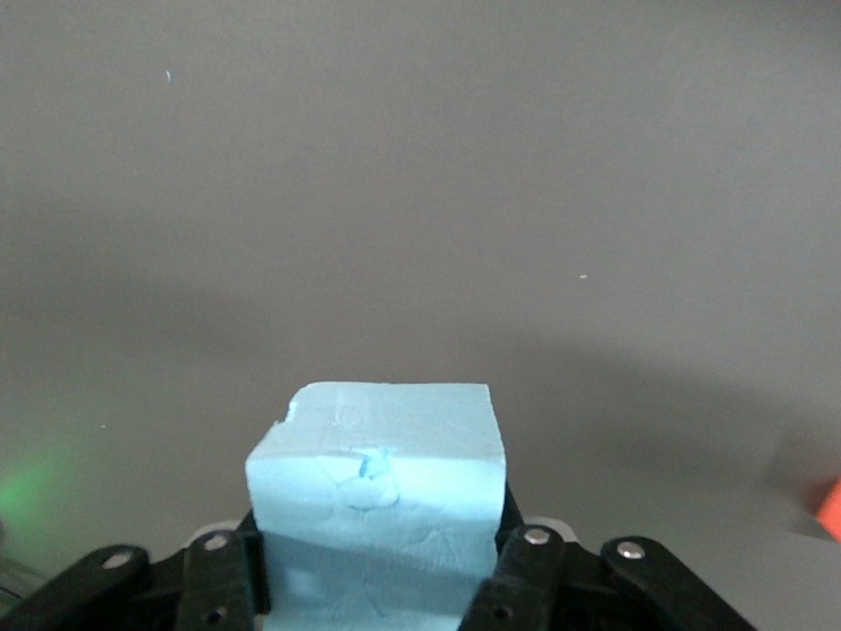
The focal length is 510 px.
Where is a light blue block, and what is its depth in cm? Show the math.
Location: (377, 480)
Endpoints: (252, 506), (501, 506)
Size in the image = 501 − 252 = 249 px
True size ≈ 5.8 cm
Distance = focal length × true size ÷ size in the image = 510 × 5.8 ÷ 249 = 11.9 cm
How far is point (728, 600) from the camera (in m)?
0.56
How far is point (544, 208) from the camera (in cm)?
45.9
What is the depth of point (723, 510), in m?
0.52
